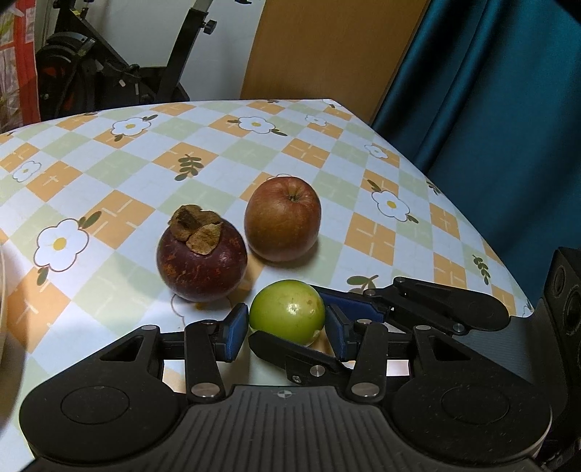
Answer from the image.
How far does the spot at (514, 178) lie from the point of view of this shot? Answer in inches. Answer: 12.4in
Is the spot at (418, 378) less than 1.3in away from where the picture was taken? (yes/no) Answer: no
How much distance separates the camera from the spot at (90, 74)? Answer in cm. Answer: 66.1cm
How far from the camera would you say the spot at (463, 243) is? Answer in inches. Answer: 12.5in
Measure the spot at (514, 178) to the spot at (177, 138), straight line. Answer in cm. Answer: 50.6cm
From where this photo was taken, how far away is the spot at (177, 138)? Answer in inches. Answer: 11.6in
